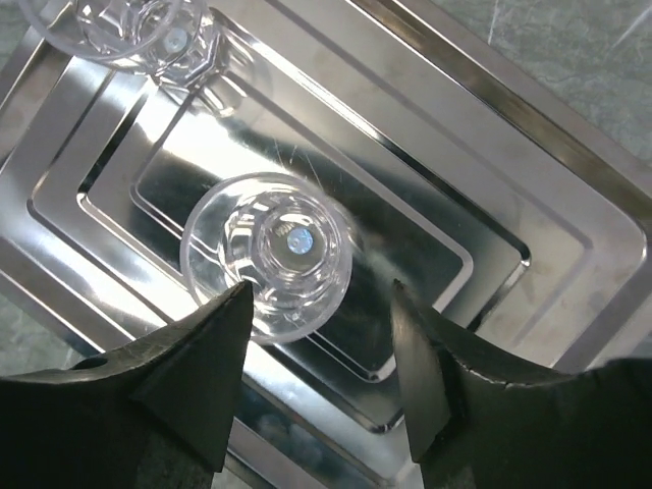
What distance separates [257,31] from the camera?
0.691ft

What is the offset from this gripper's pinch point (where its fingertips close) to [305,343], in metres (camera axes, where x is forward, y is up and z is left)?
(0.073, -0.038, 0.011)

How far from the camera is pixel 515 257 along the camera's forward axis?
0.210 metres

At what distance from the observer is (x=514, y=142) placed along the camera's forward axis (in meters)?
0.206

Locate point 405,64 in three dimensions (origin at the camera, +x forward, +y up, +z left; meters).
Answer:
(0.206, 0.092, -0.037)

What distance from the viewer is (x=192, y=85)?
0.707ft

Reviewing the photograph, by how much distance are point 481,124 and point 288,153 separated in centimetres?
10.1

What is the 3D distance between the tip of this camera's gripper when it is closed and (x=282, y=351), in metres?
0.089

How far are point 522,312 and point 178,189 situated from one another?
19.7 centimetres

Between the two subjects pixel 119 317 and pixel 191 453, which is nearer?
pixel 191 453

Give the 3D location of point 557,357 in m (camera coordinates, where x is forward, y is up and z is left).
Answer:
(0.212, -0.061, -0.120)

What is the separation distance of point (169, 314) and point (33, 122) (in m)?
0.132

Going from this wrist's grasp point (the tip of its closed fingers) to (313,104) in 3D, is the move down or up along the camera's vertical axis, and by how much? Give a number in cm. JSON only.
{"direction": "up", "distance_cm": 9.1}

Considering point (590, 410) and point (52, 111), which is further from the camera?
point (52, 111)

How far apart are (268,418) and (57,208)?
170 mm

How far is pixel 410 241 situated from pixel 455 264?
27mm

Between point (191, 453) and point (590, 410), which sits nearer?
point (590, 410)

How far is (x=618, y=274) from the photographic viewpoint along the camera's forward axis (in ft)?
0.678

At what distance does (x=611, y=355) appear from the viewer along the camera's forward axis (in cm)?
20.4

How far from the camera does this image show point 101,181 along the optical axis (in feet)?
0.733

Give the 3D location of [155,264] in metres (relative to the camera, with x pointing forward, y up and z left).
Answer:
(0.225, -0.012, 0.100)

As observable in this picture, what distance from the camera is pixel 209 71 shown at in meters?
0.214

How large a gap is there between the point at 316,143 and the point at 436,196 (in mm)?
69

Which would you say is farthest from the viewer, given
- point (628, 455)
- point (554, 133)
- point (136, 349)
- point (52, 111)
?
point (52, 111)

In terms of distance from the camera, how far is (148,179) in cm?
22.2

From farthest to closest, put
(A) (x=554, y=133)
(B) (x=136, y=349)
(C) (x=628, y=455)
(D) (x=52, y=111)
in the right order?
(D) (x=52, y=111) > (A) (x=554, y=133) > (B) (x=136, y=349) > (C) (x=628, y=455)

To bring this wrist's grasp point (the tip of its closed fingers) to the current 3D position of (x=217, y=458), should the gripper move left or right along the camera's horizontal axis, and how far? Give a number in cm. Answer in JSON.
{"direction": "left", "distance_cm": 2.6}
